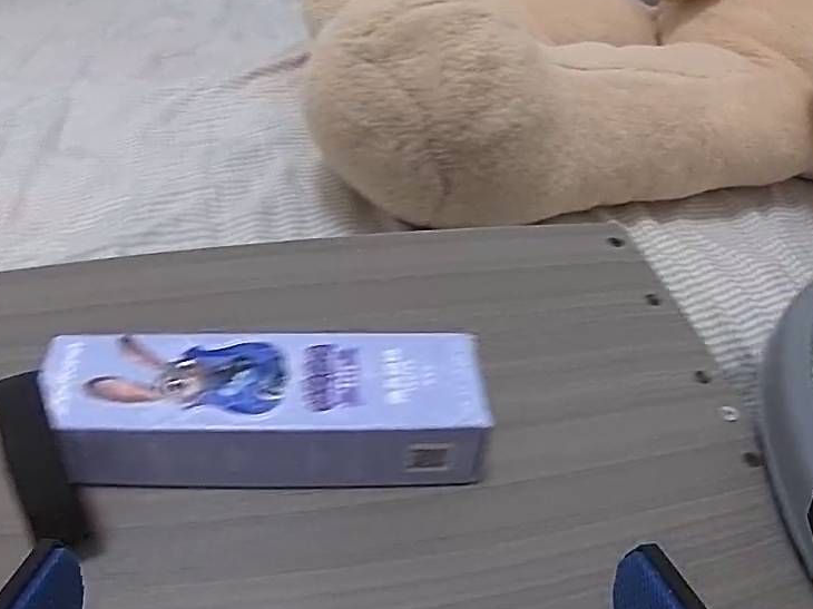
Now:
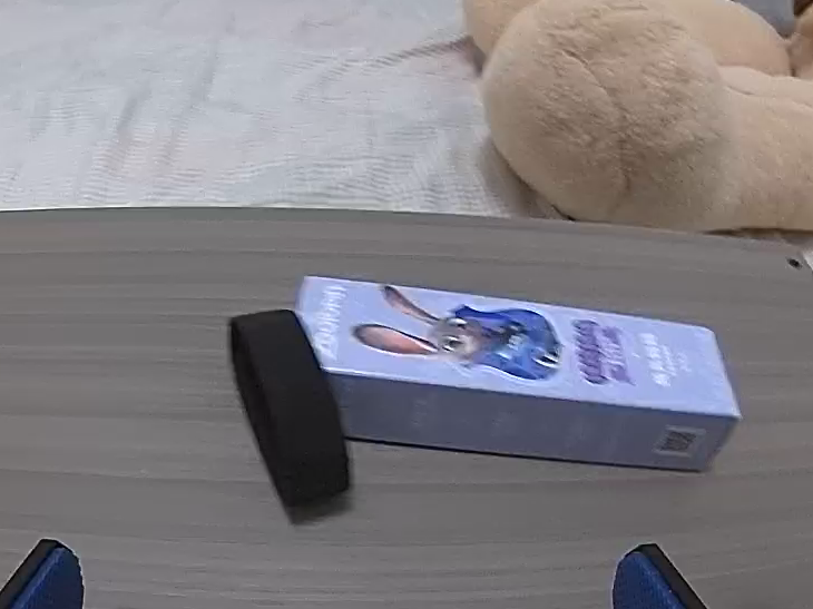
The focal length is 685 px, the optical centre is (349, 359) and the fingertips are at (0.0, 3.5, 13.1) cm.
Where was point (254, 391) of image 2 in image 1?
[8, 451]
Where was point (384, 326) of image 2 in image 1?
[115, 377]
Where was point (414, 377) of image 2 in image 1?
[136, 425]
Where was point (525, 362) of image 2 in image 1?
[246, 397]
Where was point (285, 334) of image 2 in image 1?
[25, 396]
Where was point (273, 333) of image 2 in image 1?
[16, 396]
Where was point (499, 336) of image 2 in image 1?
[224, 374]
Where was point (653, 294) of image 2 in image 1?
[447, 301]
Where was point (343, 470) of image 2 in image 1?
[88, 518]
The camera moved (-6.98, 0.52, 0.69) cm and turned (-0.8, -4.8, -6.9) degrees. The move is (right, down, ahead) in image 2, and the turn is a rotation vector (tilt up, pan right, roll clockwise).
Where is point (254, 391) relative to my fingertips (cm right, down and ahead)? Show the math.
Same point in image 1: (8, 451)
Lens distortion: too large to triangulate
Estimated depth ~ 20.7 cm
Right of the camera = (x - centre x) * depth / focal length = (254 - 349) * 20.7 / 685 = -2.9 cm
Down from the camera = (y - centre y) * depth / focal length = (391 - 359) * 20.7 / 685 = 1.0 cm
From the fingertips = (right, down, depth) - fingertips = (-2.9, 1.0, 20.7) - (0.0, 3.5, 13.1) = (-2.9, -2.5, 7.6) cm
Between the fingers? no
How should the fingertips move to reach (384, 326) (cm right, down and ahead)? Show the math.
Same point in image 1: (115, 377)
Lens distortion: small
With the camera's turn undone = (115, 377) rotated by (0.8, 4.8, 6.9) degrees = (177, 343)
Parallax in x = 177 - 384 = -207 px
Pixels from centre = 177 - 349 = -172 px
Depth = (focal length * move right - pixels from centre * move ahead) / parallax = (685 * (-6.98) - (-172) * 0.69) / (-207) = (-4781.3 - (-118.68)) / (-207) = -4662.62 / (-207) = 22.5 cm
Right of the camera = (x - centre x) * depth / focal length = (384 - 349) * 22.5 / 685 = 1.1 cm
Down from the camera = (y - centre y) * depth / focal length = (326 - 359) * 22.5 / 685 = -1.1 cm
From the fingertips = (right, down, depth) - fingertips = (1.1, -1.1, 22.5) - (0.0, 3.5, 13.1) = (1.1, -4.6, 9.4) cm
Between the fingers? no
